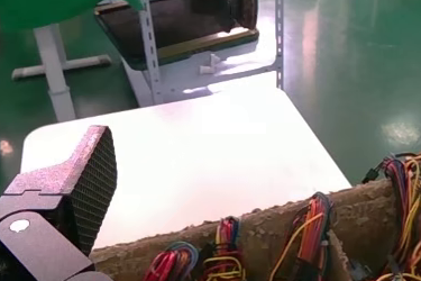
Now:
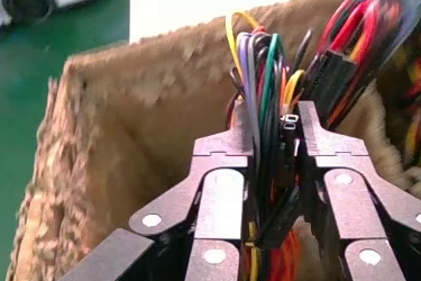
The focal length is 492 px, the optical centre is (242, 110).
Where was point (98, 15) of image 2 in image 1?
out of view
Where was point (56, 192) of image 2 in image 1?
out of view
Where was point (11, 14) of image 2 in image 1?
out of view
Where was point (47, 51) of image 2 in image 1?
out of view
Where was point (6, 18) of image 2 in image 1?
out of view
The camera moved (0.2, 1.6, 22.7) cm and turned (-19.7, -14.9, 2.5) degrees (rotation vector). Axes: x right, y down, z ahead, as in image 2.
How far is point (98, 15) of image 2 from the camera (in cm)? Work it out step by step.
In image 1: out of view, so can't triangulate
Depth by eye ≈ 197.4 cm
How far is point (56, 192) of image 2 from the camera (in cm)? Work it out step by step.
In image 1: out of view, so can't triangulate
Depth by eye ≈ 19.9 cm
